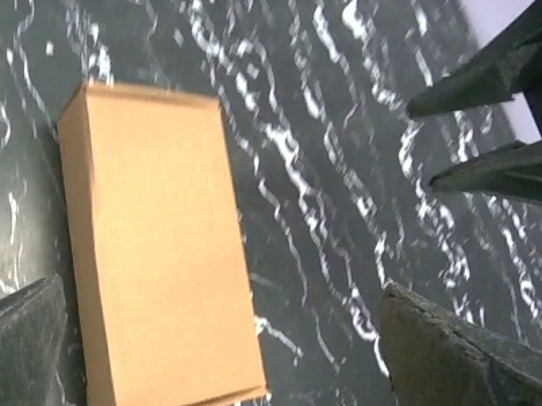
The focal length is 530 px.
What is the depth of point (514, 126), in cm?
67.5
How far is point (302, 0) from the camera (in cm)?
49.2
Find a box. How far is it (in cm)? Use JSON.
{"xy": [170, 343], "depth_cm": 27.9}
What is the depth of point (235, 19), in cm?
43.6
